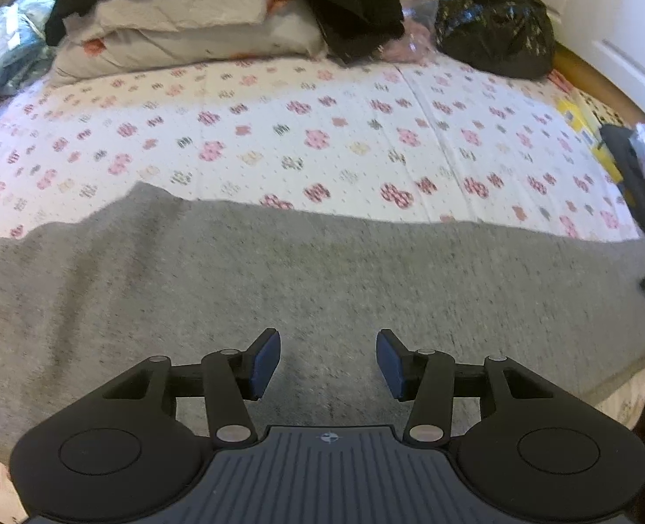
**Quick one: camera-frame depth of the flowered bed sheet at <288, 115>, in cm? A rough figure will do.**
The depth is 36 centimeters.

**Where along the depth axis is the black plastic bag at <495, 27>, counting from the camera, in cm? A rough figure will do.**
The black plastic bag at <495, 27> sits about 46 centimeters away.

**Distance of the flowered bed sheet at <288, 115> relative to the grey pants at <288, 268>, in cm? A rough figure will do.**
Close to 22 centimeters.

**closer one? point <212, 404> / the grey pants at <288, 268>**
Point <212, 404> is closest.

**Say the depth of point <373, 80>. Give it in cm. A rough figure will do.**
Around 43 centimeters.

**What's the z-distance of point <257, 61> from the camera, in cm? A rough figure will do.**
It's about 45 centimeters away.

